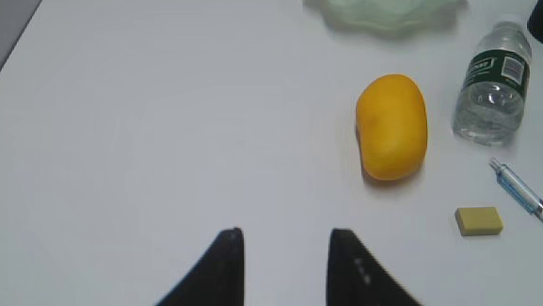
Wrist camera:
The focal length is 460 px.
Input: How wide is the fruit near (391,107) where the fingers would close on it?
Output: 2.4 inches.
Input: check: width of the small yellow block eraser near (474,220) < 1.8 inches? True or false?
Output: True.
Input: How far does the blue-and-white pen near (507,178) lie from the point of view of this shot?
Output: 16.5 inches.
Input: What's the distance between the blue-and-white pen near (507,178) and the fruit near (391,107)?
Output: 4.9 inches.
